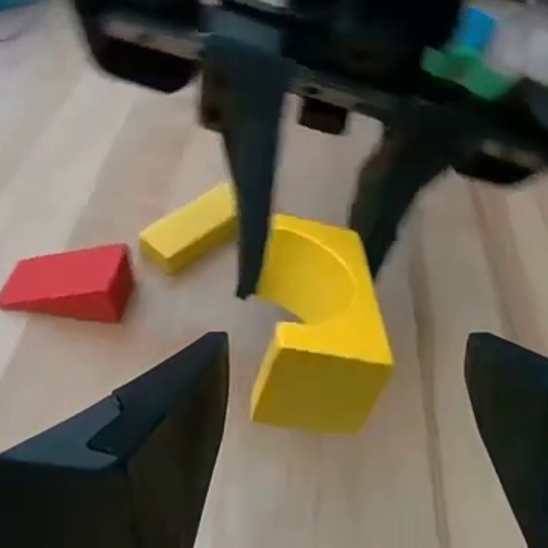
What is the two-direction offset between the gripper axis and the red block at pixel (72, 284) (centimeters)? 11.4 cm left and 2.5 cm down.
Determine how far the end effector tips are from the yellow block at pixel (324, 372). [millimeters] About 11 mm.
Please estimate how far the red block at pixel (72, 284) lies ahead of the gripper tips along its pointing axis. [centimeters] About 11.4 cm.
